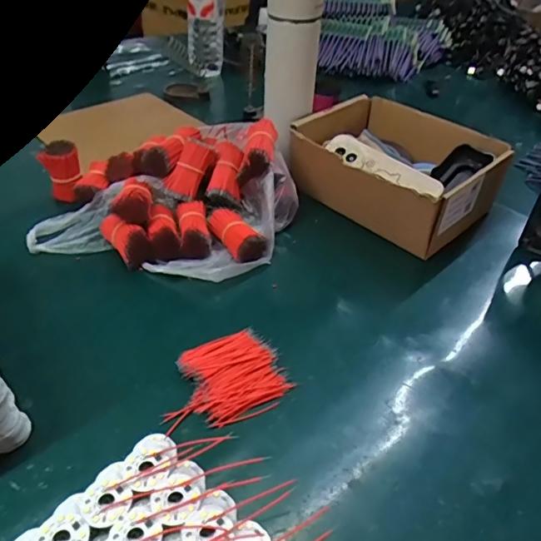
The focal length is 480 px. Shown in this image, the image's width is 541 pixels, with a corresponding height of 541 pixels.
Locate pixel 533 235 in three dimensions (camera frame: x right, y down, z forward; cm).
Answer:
(29.8, -4.0, 54.4)

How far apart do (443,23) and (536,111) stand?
13.92 inches

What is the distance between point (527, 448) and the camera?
36.9 cm

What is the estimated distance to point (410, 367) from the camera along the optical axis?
1.374 feet

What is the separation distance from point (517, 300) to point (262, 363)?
12.41 inches

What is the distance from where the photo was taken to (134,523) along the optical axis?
0.970ft

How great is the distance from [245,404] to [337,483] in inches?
3.58

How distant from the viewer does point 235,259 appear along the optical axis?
1.679ft

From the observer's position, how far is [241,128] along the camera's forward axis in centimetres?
61.1

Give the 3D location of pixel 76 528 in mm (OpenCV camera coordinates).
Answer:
(-118, 157, 293)

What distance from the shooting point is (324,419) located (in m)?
0.379

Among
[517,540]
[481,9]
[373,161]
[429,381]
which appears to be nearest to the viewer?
[517,540]

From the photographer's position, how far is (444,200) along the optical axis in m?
0.481

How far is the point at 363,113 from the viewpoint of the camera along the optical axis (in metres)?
0.665

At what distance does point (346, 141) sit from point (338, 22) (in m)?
0.526

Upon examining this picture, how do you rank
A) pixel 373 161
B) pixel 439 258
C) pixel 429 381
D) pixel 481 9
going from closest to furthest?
pixel 429 381, pixel 439 258, pixel 373 161, pixel 481 9

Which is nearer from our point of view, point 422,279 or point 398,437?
point 398,437

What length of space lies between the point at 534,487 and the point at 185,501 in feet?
0.807

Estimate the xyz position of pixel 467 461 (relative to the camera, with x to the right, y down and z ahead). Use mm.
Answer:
(145, 141, 353)

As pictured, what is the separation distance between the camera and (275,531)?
31.3 cm

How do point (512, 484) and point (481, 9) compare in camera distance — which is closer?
point (512, 484)

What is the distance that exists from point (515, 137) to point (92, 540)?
3.134 feet
